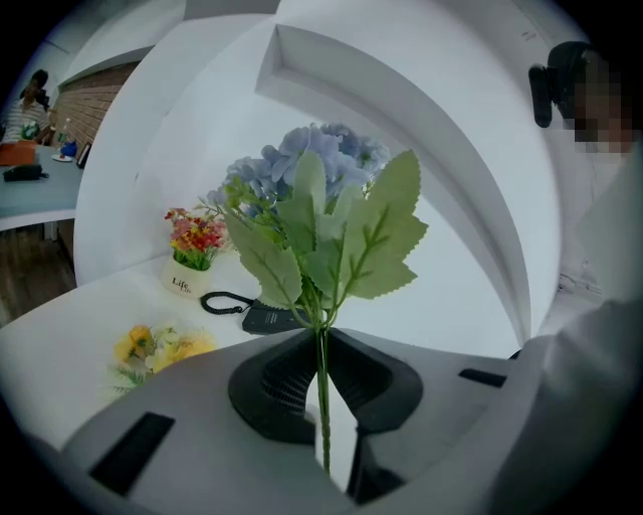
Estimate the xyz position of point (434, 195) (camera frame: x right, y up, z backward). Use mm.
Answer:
(390, 203, -426)

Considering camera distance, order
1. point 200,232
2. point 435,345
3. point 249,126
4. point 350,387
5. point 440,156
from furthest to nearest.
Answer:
point 435,345 → point 440,156 → point 249,126 → point 200,232 → point 350,387

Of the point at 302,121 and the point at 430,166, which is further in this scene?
the point at 430,166

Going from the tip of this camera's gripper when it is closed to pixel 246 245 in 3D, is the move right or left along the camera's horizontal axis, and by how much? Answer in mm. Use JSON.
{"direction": "left", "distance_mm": 57}

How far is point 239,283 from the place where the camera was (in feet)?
1.35

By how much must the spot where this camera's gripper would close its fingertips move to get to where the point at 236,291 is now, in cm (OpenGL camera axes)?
(-25.6, -5.4, -30.1)

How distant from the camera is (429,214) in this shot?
43.7cm

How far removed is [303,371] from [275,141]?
479 millimetres

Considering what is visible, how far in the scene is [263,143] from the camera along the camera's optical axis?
0.34 m

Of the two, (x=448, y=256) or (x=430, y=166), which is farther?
(x=448, y=256)

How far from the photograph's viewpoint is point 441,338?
575 millimetres

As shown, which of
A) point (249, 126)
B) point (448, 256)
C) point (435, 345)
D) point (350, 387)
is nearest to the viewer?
point (350, 387)

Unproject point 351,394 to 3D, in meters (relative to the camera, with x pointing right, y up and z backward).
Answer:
(0.020, -0.088, -0.075)

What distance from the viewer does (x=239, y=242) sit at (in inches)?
3.78

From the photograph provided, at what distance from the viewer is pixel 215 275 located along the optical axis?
0.39 metres

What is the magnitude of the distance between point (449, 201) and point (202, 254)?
77.4 centimetres

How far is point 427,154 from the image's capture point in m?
0.39

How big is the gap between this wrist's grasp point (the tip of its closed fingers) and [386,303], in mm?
449

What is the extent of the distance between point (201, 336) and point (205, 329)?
0.12m

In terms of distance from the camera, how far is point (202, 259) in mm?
299

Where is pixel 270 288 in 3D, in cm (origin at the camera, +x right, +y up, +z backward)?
(-3.4, -2.3, -10.1)

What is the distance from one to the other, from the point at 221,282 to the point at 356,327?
1.509ft

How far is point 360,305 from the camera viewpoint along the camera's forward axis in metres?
0.47

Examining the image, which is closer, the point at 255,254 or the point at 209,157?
the point at 255,254

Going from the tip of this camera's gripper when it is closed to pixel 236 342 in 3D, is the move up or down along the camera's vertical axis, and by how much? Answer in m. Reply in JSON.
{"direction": "down", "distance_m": 0.138}

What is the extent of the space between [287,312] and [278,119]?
536mm

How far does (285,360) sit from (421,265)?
551mm
